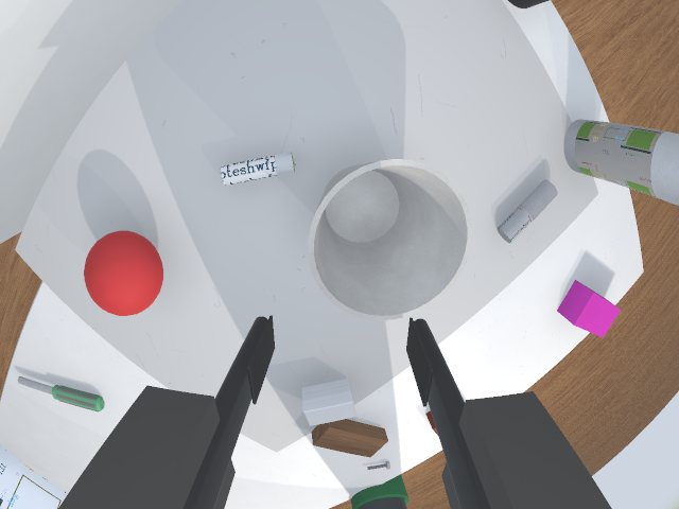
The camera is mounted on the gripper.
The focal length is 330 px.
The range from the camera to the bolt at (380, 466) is 37.6 centimetres.
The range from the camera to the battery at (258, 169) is 20.9 centimetres.
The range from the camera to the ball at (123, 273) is 18.0 centimetres.
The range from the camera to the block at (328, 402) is 27.9 centimetres.
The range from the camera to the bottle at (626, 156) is 17.5 centimetres.
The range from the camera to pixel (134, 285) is 18.6 centimetres.
